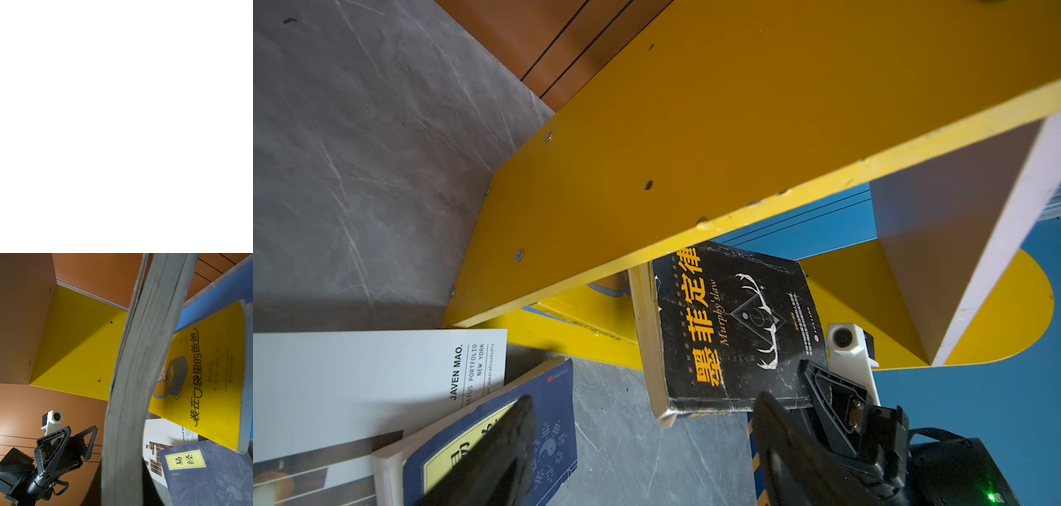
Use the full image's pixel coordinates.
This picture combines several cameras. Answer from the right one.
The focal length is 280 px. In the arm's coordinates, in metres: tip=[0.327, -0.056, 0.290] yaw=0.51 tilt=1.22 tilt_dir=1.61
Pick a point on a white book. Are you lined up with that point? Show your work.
White book: at (384, 376)
Where the gripper would land if lowered vertically: (403, 419)
Gap right in the picture ≈ -0.024 m
Gap up in the picture ≈ 0.027 m
Picture right, in the arm's axes = (cos(yaw), sin(yaw)) = (cos(0.51), sin(0.51)) = (0.873, 0.488)
Picture up, in the arm's axes = (-sin(yaw), cos(yaw)) = (-0.488, 0.873)
Move = gap right × picture right + gap up × picture up = -0.024 × (0.873, 0.488) + 0.027 × (-0.488, 0.873) = (-0.034, 0.012) m
Target = tip + move = (0.327, -0.056) + (-0.034, 0.012) = (0.293, -0.044) m
Length of the move = √((-0.034)² + 0.012²) = 0.036 m
Lined up (within 0.02 m)? 0.036 ≥ 0.02, so no
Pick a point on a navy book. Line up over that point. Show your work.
Navy book: at (559, 421)
Where the gripper would land if lowered vertically: (403, 419)
Gap right in the picture ≈ 0.154 m
Gap up in the picture ≈ 0.000 m
Picture right, in the arm's axes = (cos(yaw), sin(yaw)) = (cos(0.51), sin(0.51)) = (0.873, 0.488)
Picture up, in the arm's axes = (-sin(yaw), cos(yaw)) = (-0.488, 0.873)
Move = gap right × picture right + gap up × picture up = 0.154 × (0.873, 0.488) + 0.000 × (-0.488, 0.873) = (0.134, 0.075) m
Target = tip + move = (0.327, -0.056) + (0.134, 0.075) = (0.461, 0.019) m
Length of the move = √(0.134² + 0.075²) = 0.154 m
Already lined up (within 0.02 m)? 0.154 ≥ 0.02, so no
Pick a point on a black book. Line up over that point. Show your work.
Black book: at (734, 334)
Where the gripper would land if lowered vertically: (403, 419)
Gap right in the picture ≈ 0.157 m
Gap up in the picture ≈ 0.059 m
Picture right, in the arm's axes = (cos(yaw), sin(yaw)) = (cos(0.51), sin(0.51)) = (0.873, 0.488)
Picture up, in the arm's axes = (-sin(yaw), cos(yaw)) = (-0.488, 0.873)
Move = gap right × picture right + gap up × picture up = 0.157 × (0.873, 0.488) + 0.059 × (-0.488, 0.873) = (0.108, 0.128) m
Target = tip + move = (0.327, -0.056) + (0.108, 0.128) = (0.435, 0.072) m
Length of the move = √(0.108² + 0.128²) = 0.167 m
Already lined up (within 0.02 m)? 0.167 ≥ 0.02, so no
